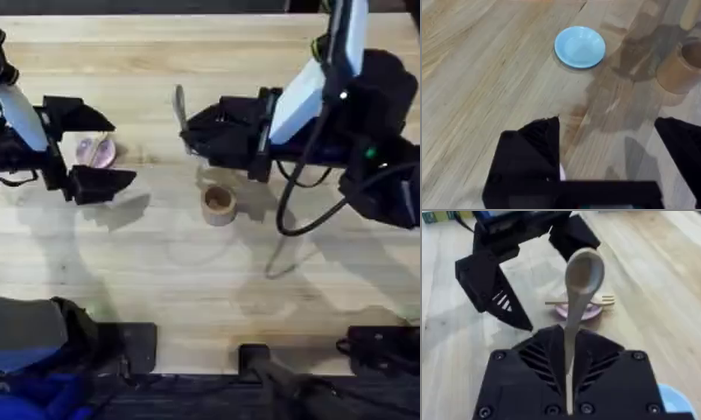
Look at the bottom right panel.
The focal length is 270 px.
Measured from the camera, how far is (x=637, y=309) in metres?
0.448

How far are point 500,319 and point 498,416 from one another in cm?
20.2

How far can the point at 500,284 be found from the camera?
304 millimetres

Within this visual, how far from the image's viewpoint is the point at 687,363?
0.370 m

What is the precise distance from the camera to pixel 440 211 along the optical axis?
694mm

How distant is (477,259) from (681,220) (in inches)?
22.01

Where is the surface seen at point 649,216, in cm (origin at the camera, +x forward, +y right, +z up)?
(68.3, 22.1, 24.9)

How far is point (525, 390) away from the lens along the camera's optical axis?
12.1 cm

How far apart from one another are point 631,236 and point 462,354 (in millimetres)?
440

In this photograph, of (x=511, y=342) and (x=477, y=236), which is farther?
(x=511, y=342)

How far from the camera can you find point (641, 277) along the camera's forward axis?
0.509 m

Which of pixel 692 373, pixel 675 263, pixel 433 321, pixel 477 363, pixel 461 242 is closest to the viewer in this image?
pixel 692 373

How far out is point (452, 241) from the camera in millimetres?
632

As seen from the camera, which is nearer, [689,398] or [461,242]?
[689,398]

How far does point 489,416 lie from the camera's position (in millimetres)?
108

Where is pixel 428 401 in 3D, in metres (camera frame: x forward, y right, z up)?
(0.348, -0.167, -0.108)

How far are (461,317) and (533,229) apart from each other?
203mm

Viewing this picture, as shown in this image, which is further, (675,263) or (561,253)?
(675,263)

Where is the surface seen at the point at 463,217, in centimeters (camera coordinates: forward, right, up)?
(71.7, -25.5, 25.5)

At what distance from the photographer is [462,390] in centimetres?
35.7

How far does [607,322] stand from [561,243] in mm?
145

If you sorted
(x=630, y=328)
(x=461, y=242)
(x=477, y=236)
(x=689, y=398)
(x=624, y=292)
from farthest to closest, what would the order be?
1. (x=461, y=242)
2. (x=624, y=292)
3. (x=630, y=328)
4. (x=689, y=398)
5. (x=477, y=236)

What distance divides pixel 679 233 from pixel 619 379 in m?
0.590
